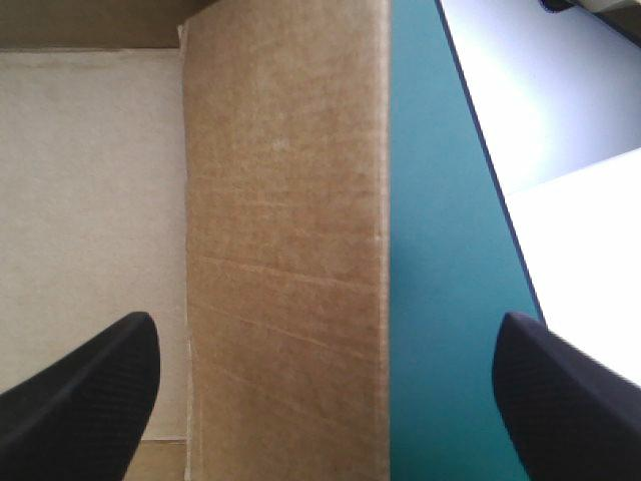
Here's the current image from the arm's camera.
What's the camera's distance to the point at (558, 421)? 0.093 m.
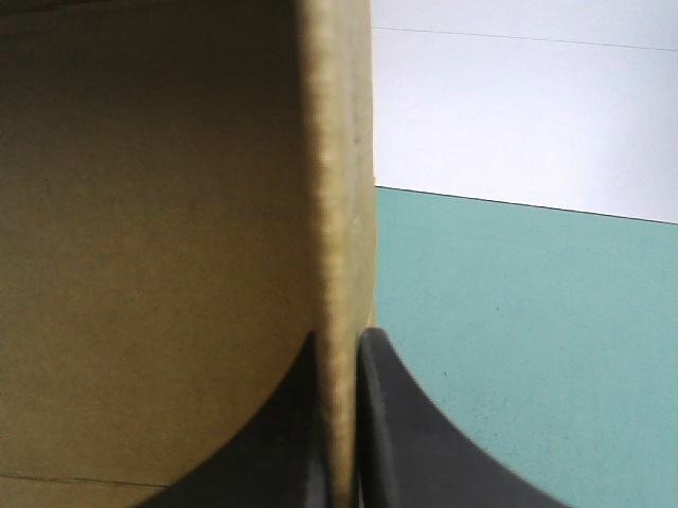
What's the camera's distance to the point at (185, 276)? 0.173 m.
